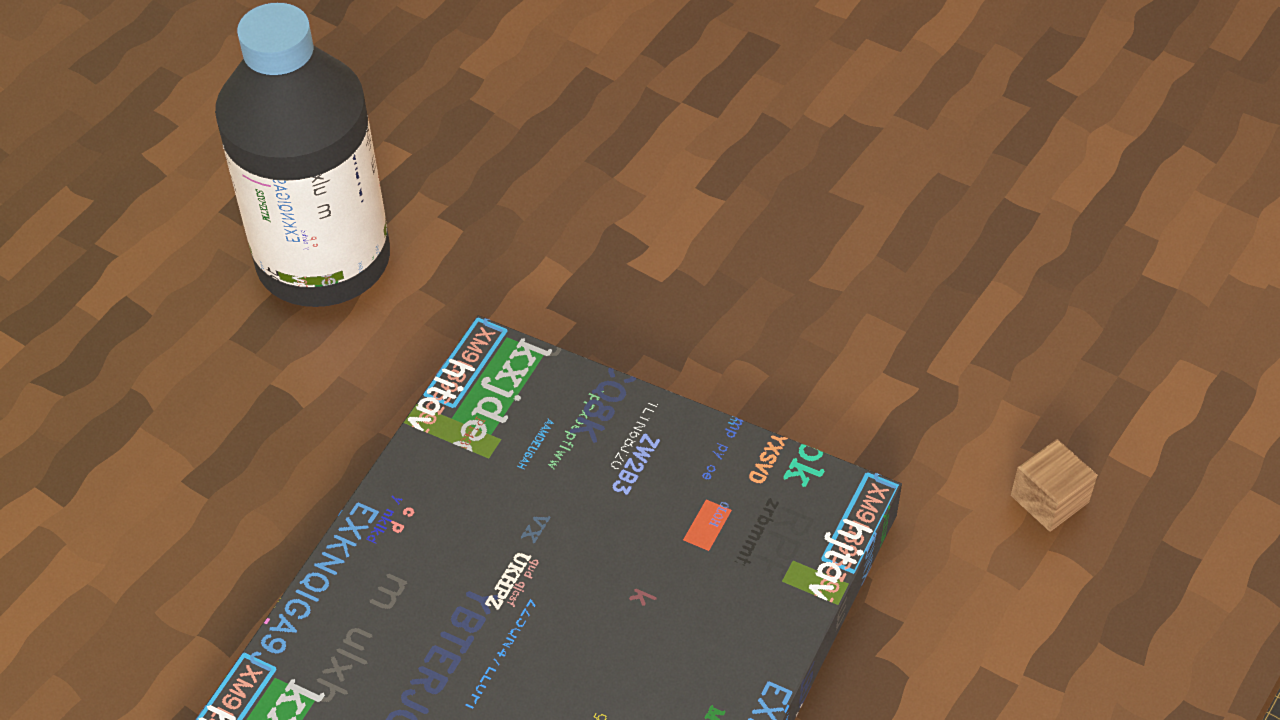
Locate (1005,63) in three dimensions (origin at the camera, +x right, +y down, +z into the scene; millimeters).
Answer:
(188, -153, 1027)

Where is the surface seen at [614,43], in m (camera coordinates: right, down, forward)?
(-0.013, -0.165, 1.039)

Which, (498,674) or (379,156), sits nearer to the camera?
(498,674)

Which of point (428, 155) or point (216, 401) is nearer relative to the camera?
point (216, 401)

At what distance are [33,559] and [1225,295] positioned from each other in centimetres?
55.2

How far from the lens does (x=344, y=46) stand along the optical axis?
104.0 cm

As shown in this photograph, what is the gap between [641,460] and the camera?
849mm

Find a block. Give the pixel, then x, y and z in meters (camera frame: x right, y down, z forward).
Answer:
[1053,485], at (0.175, 0.053, 0.842)

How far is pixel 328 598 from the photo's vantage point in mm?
810

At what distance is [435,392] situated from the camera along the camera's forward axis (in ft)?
2.860

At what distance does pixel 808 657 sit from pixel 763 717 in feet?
0.106

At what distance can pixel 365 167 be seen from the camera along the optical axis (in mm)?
890

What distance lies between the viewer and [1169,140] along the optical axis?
3.257ft

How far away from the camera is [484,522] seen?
0.831 m

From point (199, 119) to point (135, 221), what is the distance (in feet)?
0.235

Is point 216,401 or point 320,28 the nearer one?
point 216,401

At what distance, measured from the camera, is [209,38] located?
104.5 cm

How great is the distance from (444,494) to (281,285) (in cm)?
15.3
